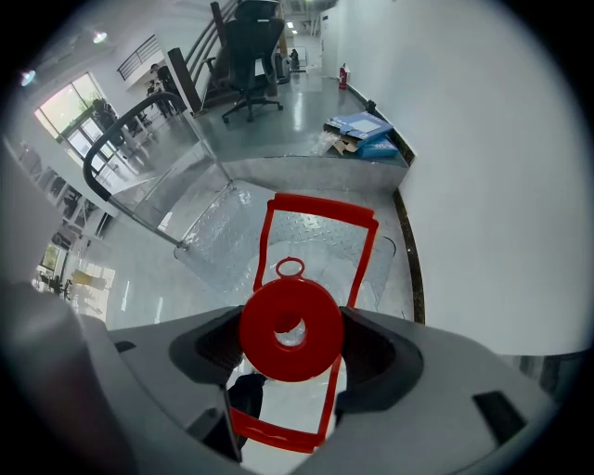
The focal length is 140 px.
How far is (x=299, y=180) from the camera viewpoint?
3.143ft

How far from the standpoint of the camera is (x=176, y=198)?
54.4 cm

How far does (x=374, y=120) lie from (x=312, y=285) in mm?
1330

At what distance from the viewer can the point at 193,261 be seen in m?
0.659

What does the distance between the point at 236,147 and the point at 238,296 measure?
100.9cm

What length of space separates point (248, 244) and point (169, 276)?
75.8cm

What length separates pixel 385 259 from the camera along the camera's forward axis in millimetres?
596

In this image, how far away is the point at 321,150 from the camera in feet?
2.534

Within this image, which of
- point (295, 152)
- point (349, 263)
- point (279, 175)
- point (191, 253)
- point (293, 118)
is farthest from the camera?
point (293, 118)

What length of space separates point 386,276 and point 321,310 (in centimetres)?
64.9

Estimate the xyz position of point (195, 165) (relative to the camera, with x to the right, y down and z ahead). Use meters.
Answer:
(-0.493, -0.364, 0.563)

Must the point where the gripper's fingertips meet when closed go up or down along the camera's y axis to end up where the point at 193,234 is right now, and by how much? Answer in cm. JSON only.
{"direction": "up", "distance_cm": 8.2}

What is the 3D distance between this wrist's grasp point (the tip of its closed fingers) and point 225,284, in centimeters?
60.8

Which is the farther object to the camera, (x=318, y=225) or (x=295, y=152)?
(x=295, y=152)

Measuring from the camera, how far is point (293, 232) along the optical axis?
680 mm

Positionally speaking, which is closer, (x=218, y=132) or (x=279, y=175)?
(x=279, y=175)

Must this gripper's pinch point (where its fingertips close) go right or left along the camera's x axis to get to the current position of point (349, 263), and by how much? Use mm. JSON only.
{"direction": "right", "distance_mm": 248}

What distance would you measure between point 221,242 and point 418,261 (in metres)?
1.122

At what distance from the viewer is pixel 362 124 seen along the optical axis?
75.5cm

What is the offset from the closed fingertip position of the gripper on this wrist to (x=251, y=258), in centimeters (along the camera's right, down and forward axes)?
(-19.6, 3.7, 53.5)

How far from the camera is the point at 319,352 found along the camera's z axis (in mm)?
66

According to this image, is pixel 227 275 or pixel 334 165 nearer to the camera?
pixel 227 275

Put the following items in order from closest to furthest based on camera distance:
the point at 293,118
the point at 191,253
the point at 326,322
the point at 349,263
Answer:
1. the point at 326,322
2. the point at 349,263
3. the point at 191,253
4. the point at 293,118

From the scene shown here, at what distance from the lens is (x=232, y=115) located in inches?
49.85

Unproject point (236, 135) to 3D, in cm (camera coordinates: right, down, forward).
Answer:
(-50.6, -88.7, 99.6)

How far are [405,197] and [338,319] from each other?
109.4 centimetres

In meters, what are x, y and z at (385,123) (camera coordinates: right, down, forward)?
(0.693, -0.886, 0.787)
